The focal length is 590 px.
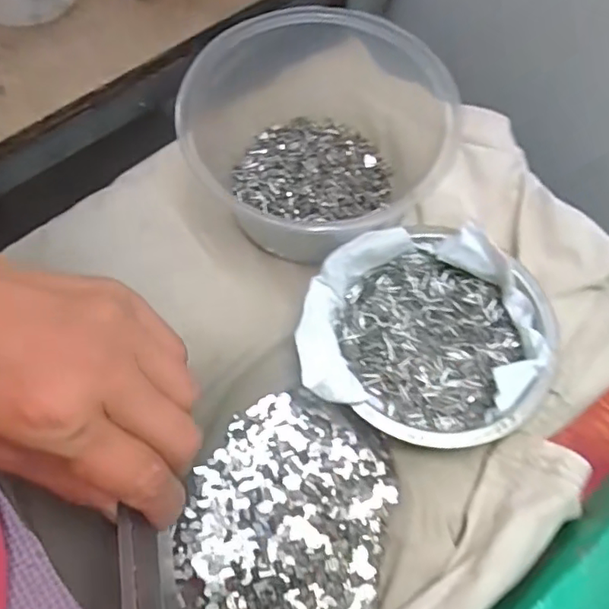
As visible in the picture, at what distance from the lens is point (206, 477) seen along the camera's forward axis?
298 millimetres

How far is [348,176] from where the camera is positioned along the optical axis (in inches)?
14.44

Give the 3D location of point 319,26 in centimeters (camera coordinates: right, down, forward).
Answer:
(0.8, -15.7, 33.5)

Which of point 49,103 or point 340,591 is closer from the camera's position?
point 340,591

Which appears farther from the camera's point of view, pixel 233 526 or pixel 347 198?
pixel 347 198

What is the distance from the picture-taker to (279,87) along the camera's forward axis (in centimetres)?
39.8

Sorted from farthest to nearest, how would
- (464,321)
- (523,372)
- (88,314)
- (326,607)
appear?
(464,321) → (523,372) → (326,607) → (88,314)

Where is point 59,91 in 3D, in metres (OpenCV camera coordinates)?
(-0.148, -0.129, 0.355)

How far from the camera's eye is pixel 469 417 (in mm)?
312

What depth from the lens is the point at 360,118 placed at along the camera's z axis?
0.386 metres

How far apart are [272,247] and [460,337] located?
0.390ft

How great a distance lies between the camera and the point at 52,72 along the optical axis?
0.360 m

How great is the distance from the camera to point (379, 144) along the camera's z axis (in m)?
0.381

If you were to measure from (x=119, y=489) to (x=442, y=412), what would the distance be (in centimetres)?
17.7

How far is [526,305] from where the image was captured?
0.323m

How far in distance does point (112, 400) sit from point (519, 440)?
203mm

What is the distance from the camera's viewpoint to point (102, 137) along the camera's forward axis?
1.381 ft

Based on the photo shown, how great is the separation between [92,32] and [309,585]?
13.68 inches

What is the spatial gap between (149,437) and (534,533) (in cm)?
17.5

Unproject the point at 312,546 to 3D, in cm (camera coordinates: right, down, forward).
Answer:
(0.4, 11.3, 27.9)

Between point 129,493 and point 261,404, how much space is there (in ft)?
0.389

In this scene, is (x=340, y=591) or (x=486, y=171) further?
(x=486, y=171)

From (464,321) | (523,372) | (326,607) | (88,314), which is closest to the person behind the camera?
(88,314)
